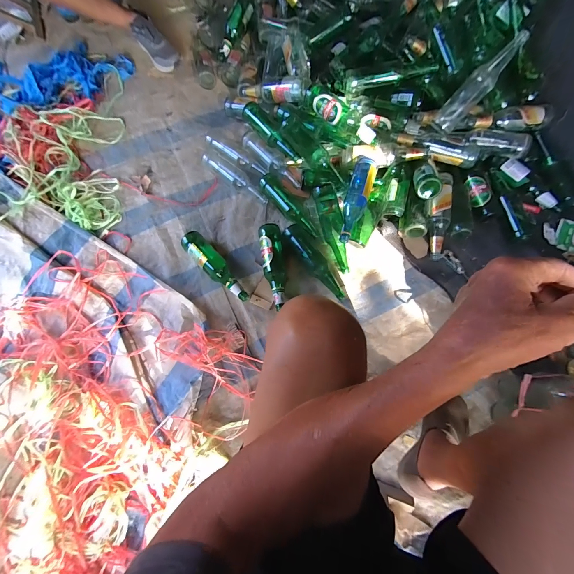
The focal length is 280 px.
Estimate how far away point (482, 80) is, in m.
0.796
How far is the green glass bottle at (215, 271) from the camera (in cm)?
83.2
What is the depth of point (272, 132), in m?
0.903
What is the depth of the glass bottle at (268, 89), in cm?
95.9
